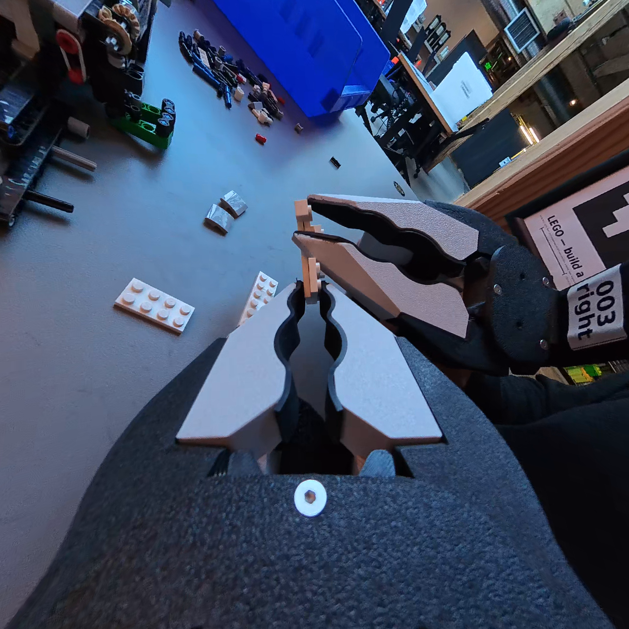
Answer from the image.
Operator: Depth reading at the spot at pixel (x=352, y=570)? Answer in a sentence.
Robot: The spot at pixel (x=352, y=570) is at a depth of 0.04 meters.
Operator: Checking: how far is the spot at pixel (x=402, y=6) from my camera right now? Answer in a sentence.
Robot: The camera's distance to the spot at pixel (x=402, y=6) comes out to 2.32 meters.
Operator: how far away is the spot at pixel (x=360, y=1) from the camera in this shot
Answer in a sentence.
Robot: Along the camera's viewing axis, the spot at pixel (x=360, y=1) is 3.21 meters out.
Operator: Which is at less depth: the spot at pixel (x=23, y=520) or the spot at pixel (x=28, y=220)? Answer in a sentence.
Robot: Comparing how far the spot at pixel (x=23, y=520) and the spot at pixel (x=28, y=220) are from the camera, the nearer is the spot at pixel (x=23, y=520).
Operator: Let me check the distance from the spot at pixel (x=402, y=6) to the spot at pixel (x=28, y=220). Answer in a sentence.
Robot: The 3D distance between the spot at pixel (x=402, y=6) and the spot at pixel (x=28, y=220) comes to 3.58 meters.
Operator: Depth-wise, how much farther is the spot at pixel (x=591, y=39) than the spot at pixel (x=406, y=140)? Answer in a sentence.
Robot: Relative to the camera, the spot at pixel (x=591, y=39) is deeper than the spot at pixel (x=406, y=140) by 1.44 meters.
